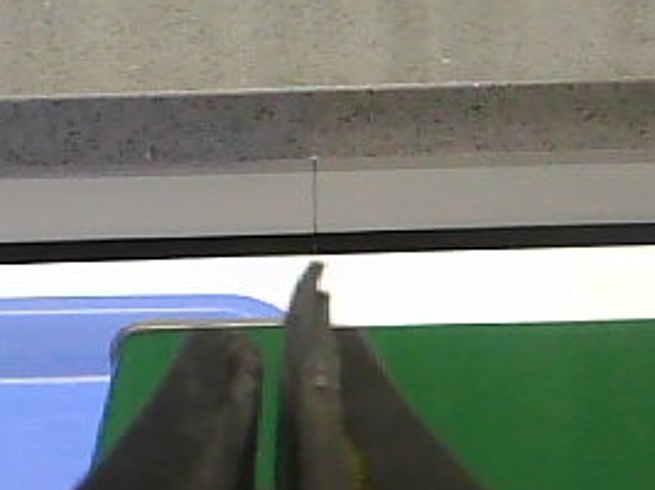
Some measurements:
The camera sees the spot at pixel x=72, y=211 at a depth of 62.6 cm.
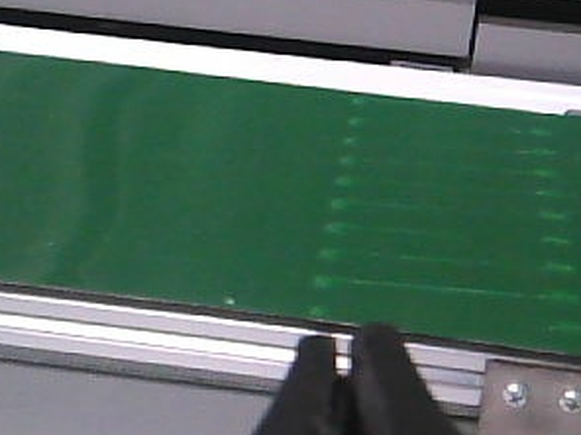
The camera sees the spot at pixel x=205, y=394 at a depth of 35.6 cm.
